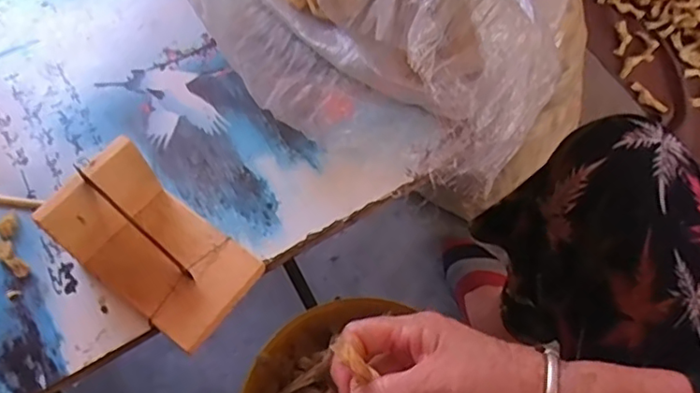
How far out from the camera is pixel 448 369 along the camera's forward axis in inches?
12.19

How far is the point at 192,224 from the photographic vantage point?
398mm

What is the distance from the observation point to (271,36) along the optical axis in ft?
1.622

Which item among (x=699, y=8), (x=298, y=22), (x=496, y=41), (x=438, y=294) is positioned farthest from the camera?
(x=699, y=8)

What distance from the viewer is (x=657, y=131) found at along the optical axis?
0.450 meters

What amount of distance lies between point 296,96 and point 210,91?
86 mm

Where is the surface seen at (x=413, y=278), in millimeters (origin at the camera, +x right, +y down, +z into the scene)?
(99, 129, 914)

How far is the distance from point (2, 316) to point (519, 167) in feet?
1.940

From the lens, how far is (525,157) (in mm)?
739

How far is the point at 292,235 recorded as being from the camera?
408mm

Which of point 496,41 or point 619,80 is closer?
point 496,41

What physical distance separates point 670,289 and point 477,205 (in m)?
0.453

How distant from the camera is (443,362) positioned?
12.31 inches

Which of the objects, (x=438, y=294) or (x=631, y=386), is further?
(x=438, y=294)

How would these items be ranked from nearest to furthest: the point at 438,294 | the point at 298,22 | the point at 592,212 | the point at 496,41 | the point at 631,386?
the point at 631,386, the point at 496,41, the point at 592,212, the point at 298,22, the point at 438,294

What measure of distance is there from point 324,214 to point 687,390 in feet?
0.784

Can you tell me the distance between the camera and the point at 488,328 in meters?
0.755

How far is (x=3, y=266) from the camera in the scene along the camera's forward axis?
0.394 m

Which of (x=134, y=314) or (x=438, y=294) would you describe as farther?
(x=438, y=294)

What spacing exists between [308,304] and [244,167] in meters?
0.422

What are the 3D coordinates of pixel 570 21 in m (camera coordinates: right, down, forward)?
(0.215, -0.170, 0.567)

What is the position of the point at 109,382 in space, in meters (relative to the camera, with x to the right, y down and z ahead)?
(-0.329, 0.254, 0.794)

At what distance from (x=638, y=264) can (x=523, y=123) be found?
0.134 m
